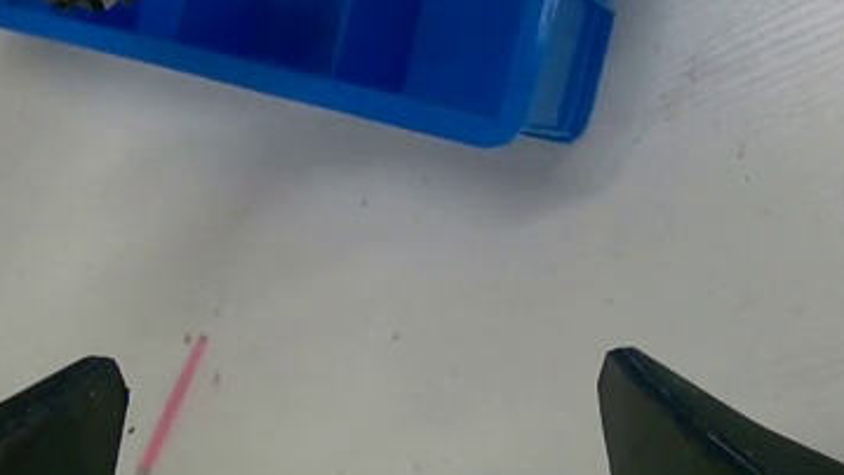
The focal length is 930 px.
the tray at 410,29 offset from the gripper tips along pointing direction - 25.0 centimeters
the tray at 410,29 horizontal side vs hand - right
